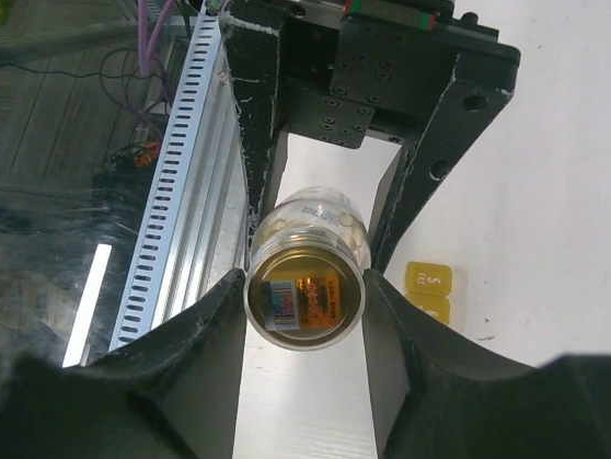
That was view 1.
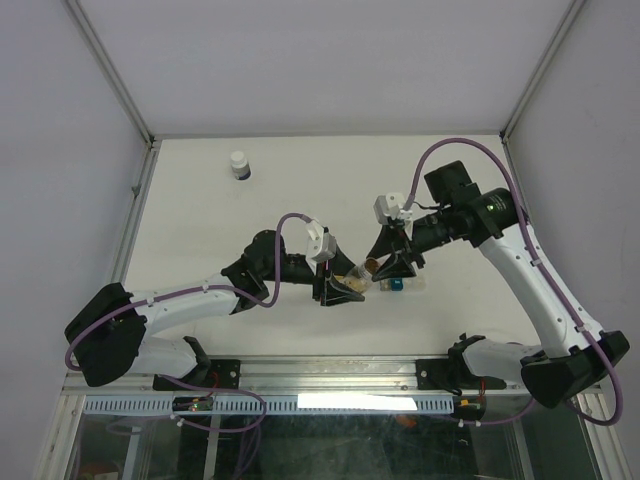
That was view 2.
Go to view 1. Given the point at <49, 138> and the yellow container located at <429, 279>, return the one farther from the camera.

The point at <49, 138>.

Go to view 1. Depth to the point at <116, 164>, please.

19.0 in.

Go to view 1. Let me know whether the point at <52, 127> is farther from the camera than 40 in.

No.

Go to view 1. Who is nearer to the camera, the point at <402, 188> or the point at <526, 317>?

The point at <402, 188>.

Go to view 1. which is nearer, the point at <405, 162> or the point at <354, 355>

The point at <405, 162>.

